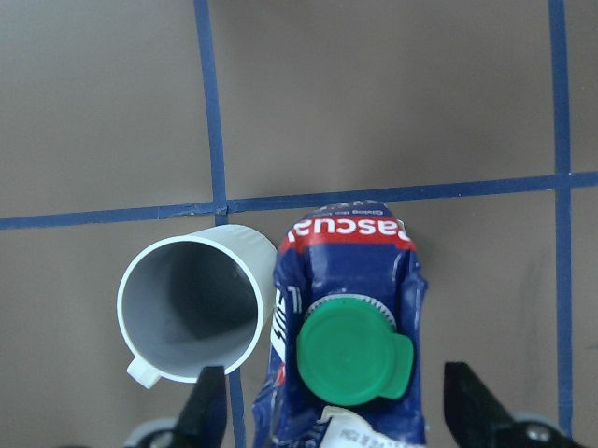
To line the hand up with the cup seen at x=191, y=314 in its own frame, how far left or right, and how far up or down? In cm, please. Go 9.1 centimeters to the left and 2.4 centimeters down.
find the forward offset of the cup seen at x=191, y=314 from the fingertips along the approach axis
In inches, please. I'd say 5.9 inches.
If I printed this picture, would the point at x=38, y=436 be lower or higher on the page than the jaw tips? The point at x=38, y=436 is lower in the picture.
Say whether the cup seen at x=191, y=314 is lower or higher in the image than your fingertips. In the image, the cup seen at x=191, y=314 appears higher than the fingertips.
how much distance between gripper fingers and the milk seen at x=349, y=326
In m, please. 0.036 meters.
